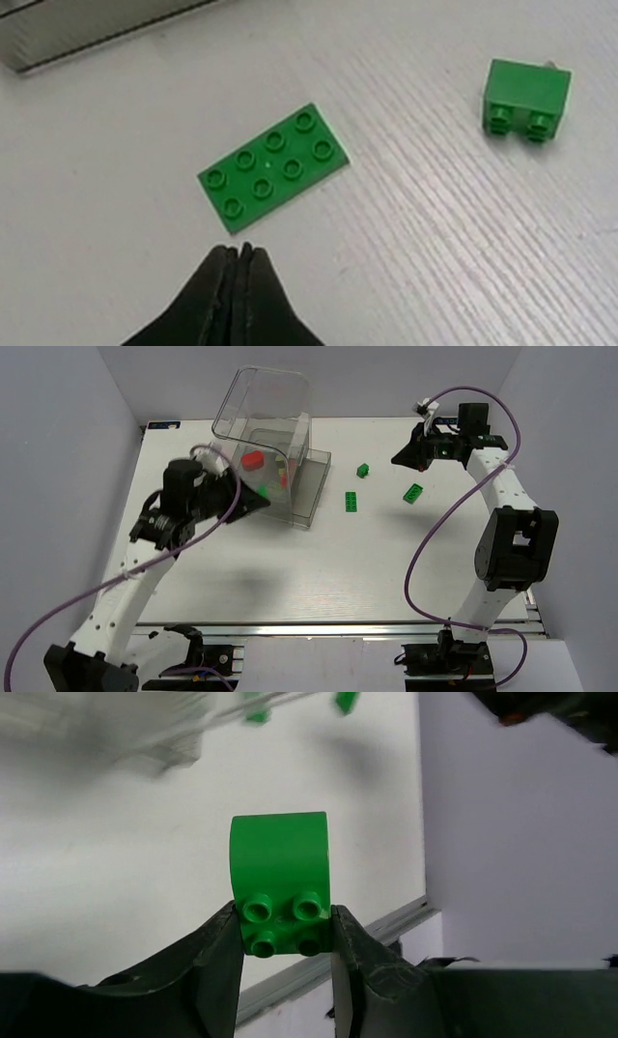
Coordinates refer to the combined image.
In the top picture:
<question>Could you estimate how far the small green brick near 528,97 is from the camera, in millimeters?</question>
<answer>About 310 millimeters.</answer>
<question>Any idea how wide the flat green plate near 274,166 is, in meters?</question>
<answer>Close to 0.033 meters.</answer>
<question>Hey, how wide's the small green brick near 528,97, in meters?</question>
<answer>About 0.032 meters, judging by the image.</answer>
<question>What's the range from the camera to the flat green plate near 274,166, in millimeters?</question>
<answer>I'd say 353 millimeters.</answer>
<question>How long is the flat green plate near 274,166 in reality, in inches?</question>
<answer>2.5 inches end to end.</answer>
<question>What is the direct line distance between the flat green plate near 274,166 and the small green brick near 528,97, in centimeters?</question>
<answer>About 11.4 centimeters, straight-line.</answer>
